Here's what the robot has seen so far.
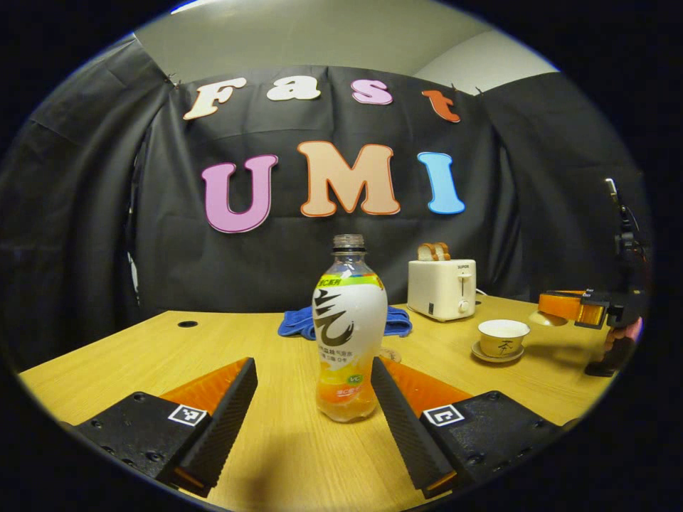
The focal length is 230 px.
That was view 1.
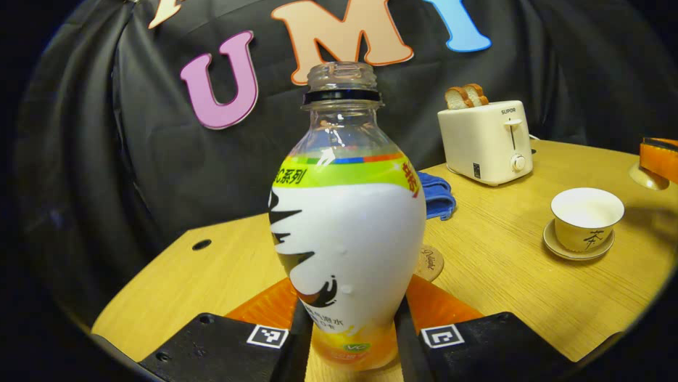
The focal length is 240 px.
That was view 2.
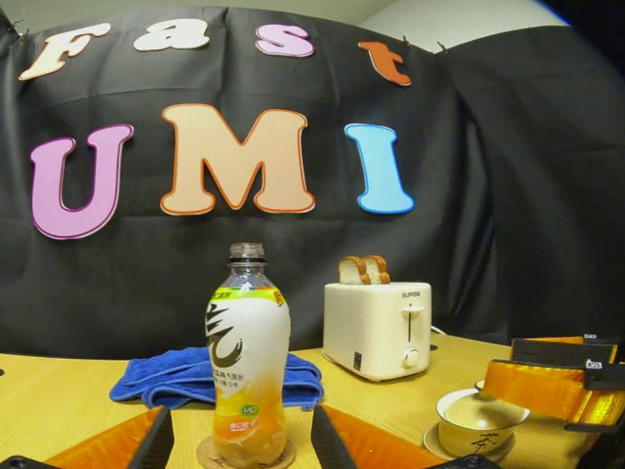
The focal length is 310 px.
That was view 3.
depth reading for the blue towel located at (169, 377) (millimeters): 330
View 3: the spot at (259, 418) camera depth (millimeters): 187
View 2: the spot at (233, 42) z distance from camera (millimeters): 515
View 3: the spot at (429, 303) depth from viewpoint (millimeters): 441
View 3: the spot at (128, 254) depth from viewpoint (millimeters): 568
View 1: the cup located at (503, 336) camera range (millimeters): 246
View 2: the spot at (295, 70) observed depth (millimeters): 553
